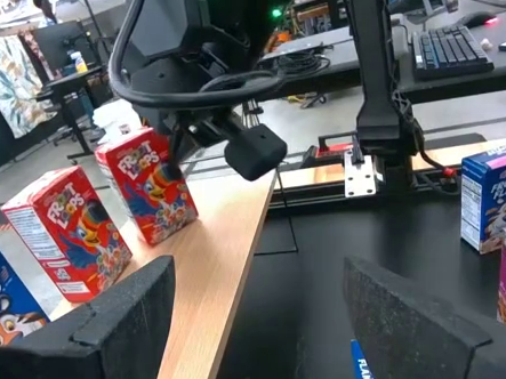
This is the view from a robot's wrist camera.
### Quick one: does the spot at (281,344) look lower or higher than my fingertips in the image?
lower

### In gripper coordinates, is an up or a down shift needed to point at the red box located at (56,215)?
down

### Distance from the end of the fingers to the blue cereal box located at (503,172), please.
~43.0 centimeters

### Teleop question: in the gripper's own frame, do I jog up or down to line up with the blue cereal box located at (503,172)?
down

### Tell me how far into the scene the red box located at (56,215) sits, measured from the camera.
~33.2 centimeters

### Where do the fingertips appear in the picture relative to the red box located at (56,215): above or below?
below

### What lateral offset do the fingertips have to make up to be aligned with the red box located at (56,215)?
left: 16.3 centimeters

